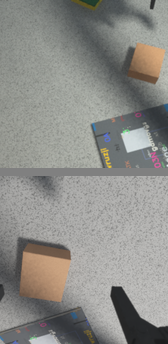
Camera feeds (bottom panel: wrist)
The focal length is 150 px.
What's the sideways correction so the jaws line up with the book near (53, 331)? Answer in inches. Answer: 1.1 in left.
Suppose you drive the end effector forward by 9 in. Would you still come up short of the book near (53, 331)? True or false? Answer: False.
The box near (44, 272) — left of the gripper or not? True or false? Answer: True.
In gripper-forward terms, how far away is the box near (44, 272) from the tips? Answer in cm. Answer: Roughly 11.8 cm.
